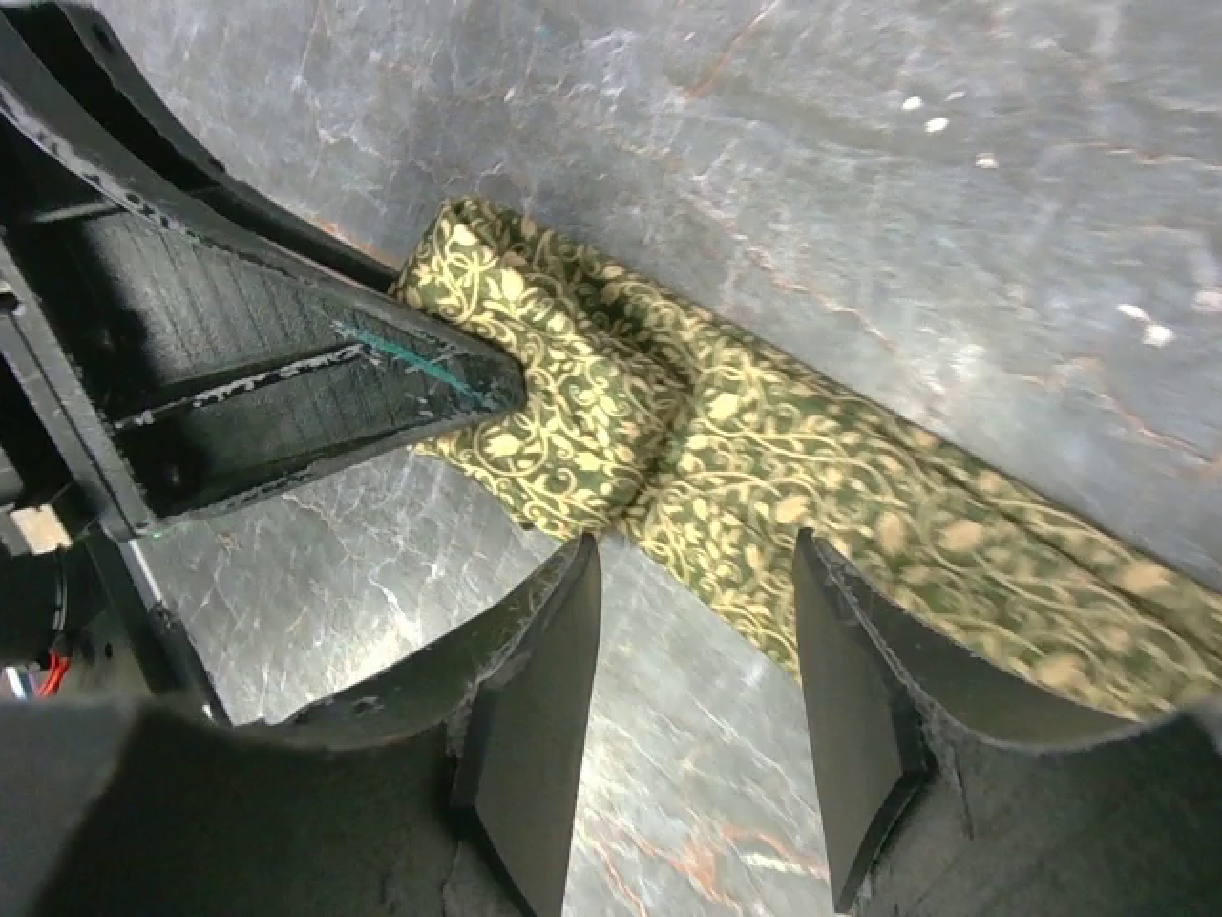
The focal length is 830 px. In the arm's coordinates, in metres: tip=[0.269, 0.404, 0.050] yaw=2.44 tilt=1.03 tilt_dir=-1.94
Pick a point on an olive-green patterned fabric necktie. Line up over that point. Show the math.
Olive-green patterned fabric necktie: pixel (682, 440)
Going straight down, the gripper lands at: (771, 546)
Error right in the picture ≈ -0.021 m
Error up in the picture ≈ 0.024 m
Picture right, in the arm's axes = (cos(yaw), sin(yaw)) = (cos(2.44), sin(2.44)) = (-0.764, 0.645)
Picture up, in the arm's axes = (-sin(yaw), cos(yaw)) = (-0.645, -0.764)
Move = error right × picture right + error up × picture up = -0.021 × (-0.764, 0.645) + 0.024 × (-0.645, -0.764) = (0.001, -0.032) m
Goal = tip + move = (0.269, 0.404) + (0.001, -0.032) = (0.270, 0.372) m
Distance to move = √(0.001² + (-0.032)²) = 0.032 m
Lined up before moving (within 0.02 m)? 0.032 ≥ 0.02, so no
